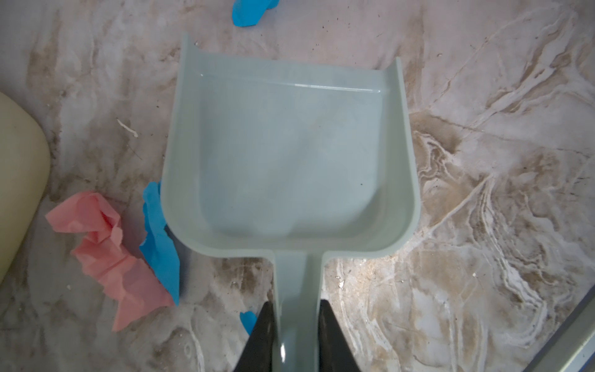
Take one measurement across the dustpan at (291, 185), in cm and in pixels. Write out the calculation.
Physical size: about 13.5 cm
Edge pixels: (276, 327), (305, 63)
Size in pixels = sqrt((305 - 276)^2 + (327 - 63)^2) = 266 px
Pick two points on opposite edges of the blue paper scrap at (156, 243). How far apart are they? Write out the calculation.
Physical size: about 6.4 cm
Edge pixels: (144, 191), (169, 292)
Size in pixels = sqrt((169 - 144)^2 + (292 - 191)^2) = 104 px
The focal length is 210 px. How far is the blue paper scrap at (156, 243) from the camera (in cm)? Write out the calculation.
Distance from the camera = focal length * physical size / size in pixels = 210 * 6.4 / 104 = 12.9 cm
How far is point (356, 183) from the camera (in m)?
0.126
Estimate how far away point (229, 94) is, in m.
0.126
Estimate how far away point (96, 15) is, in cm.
14.9
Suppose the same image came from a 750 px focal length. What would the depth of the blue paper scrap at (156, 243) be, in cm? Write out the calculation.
Distance from the camera = focal length * physical size / size in pixels = 750 * 6.4 / 104 = 46.2 cm
